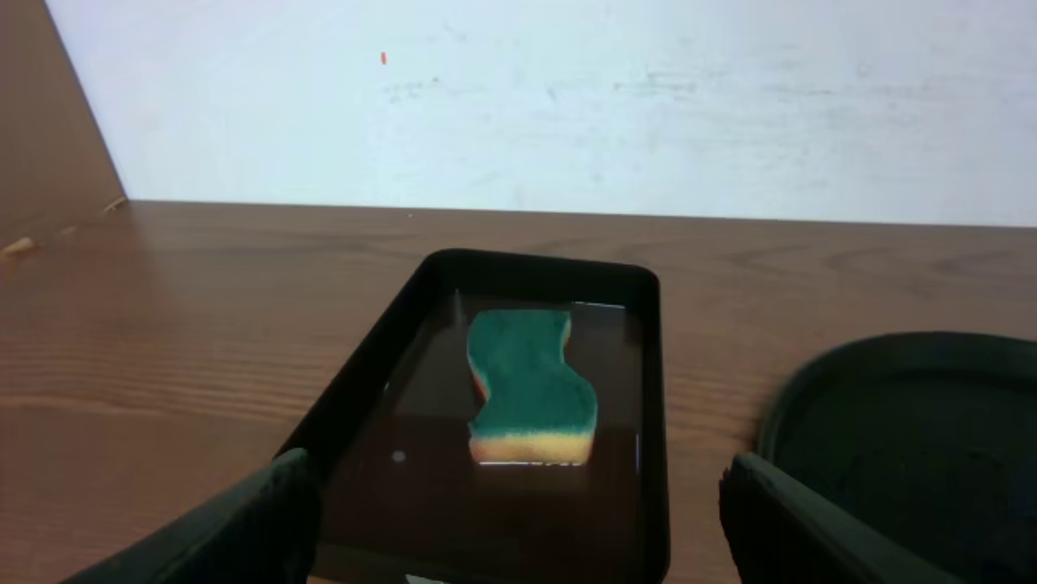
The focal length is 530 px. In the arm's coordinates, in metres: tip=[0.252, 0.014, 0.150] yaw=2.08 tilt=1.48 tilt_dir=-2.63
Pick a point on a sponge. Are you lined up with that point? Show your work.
Sponge: pixel (535, 424)
Spot straight below the gripper: below the image
Gap right in the image ≈ 0.009 m
Gap up in the image ≈ 0.145 m
Image right, in the arm's axes = (cos(yaw), sin(yaw)) = (cos(2.08), sin(2.08)) = (-0.487, 0.873)
Image up, in the arm's axes = (-sin(yaw), cos(yaw)) = (-0.873, -0.487)
Move = gap right × image right + gap up × image up = 0.009 × (-0.487, 0.873) + 0.145 × (-0.873, -0.487) = (-0.131, -0.063) m
New position = tip + move = (0.252, 0.014) + (-0.131, -0.063) = (0.121, -0.049) m
Distance to move = √((-0.131)² + (-0.063)²) = 0.145 m
Lined up (within 0.02 m)? 0.145 ≥ 0.02, so no
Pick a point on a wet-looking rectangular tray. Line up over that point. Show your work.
Wet-looking rectangular tray: pixel (444, 518)
Spot straight below the gripper: below the image
Gap right in the image ≈ -0.038 m
Gap up in the image ≈ 0.106 m
Image right, in the arm's axes = (cos(yaw), sin(yaw)) = (cos(2.08), sin(2.08)) = (-0.487, 0.873)
Image up, in the arm's axes = (-sin(yaw), cos(yaw)) = (-0.873, -0.487)
Move = gap right × image right + gap up × image up = -0.038 × (-0.487, 0.873) + 0.106 × (-0.873, -0.487) = (-0.074, -0.085) m
New position = tip + move = (0.252, 0.014) + (-0.074, -0.085) = (0.178, -0.071) m
Distance to move = √((-0.074)² + (-0.085)²) = 0.113 m
Lined up to begin with (within 0.02 m)? 0.113 ≥ 0.02, so no
